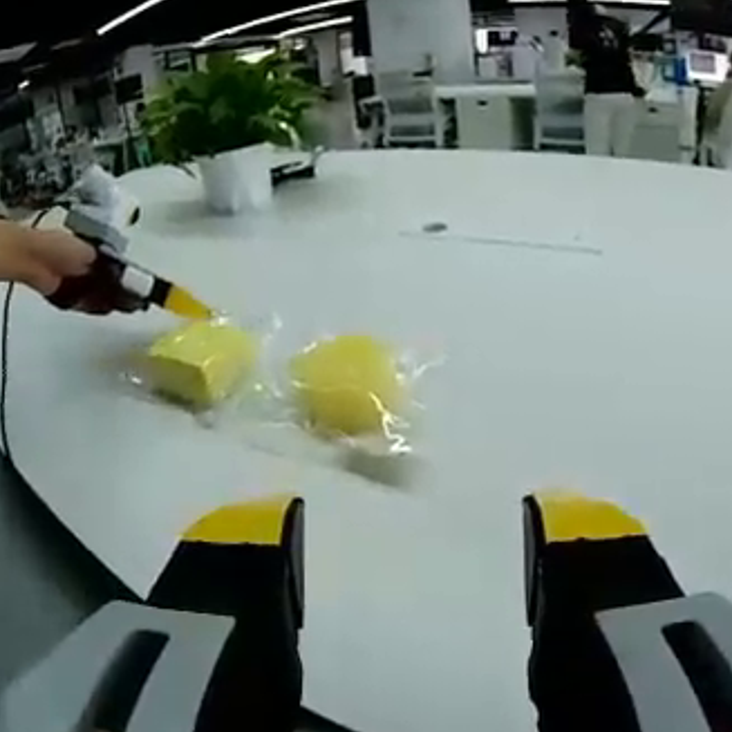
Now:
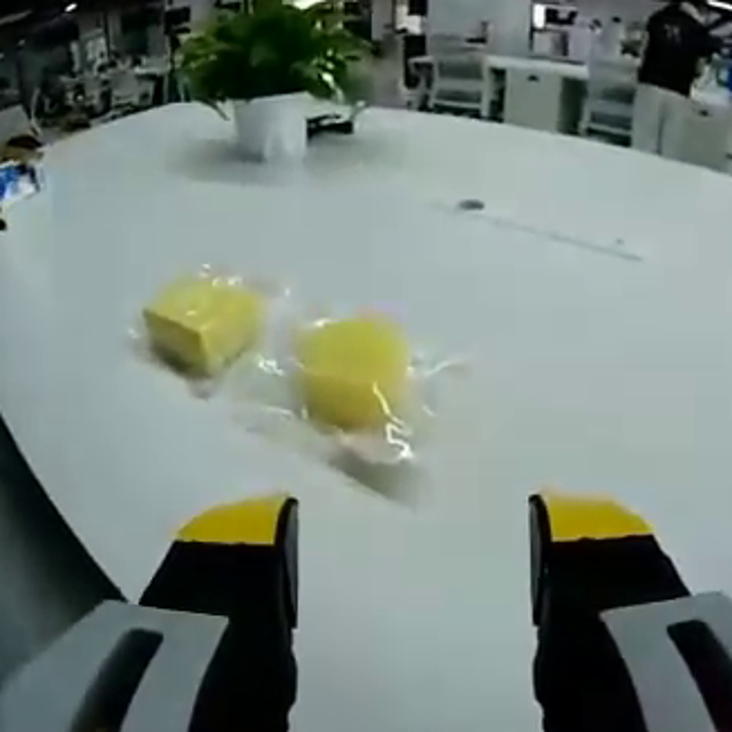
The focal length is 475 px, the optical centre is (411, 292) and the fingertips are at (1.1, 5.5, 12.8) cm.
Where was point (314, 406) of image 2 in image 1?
[315, 416]
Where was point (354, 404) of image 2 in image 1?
[352, 409]
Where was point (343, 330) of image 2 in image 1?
[334, 348]
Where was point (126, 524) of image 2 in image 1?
[140, 545]
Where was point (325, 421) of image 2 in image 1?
[327, 427]
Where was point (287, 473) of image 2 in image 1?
[293, 478]
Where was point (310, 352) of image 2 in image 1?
[305, 371]
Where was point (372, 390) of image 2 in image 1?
[368, 396]
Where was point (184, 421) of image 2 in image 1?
[192, 449]
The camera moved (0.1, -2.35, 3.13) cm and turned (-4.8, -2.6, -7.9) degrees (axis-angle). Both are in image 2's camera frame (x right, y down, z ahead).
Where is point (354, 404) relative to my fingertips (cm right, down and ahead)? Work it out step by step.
Match in image 1: (352, 409)
Lens distortion: small
Corrected for the turn = (352, 409) rotated by (4.8, 2.6, 7.9) degrees = (362, 360)
Parallax in y = 360 − 404 = -44 px
Pixels from centre = 360 − 292 = 68 px
Depth = (focal length × move down − pixels from centre × move ahead) / parallax = (475 × (-2.35) − 68 × 3.13) / (-44) = (-1116.25 − 212.84) / (-44) = -1329.09 / (-44) = 30.2 cm
Right of the camera ≈ -3.7 cm
Down from the camera ≈ 7.3 cm
From the fingertips = (right, down, depth) − fingertips = (-3.7, 7.3, 30.2) − (1.1, 5.5, 12.8) = (-4.8, 1.8, 17.4) cm
Between the fingers? no
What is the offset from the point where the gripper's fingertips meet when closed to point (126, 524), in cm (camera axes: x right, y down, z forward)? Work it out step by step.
Match in image 1: (140, 545)
Lens distortion: too large to triangulate
Depth ≈ 22.8 cm
Right of the camera ≈ -17.6 cm
Down from the camera ≈ 14.4 cm
From the fingertips = (right, down, depth) − fingertips = (-17.6, 14.4, 22.8) − (1.1, 5.5, 12.8) = (-18.7, 8.9, 10.0) cm
Between the fingers? no
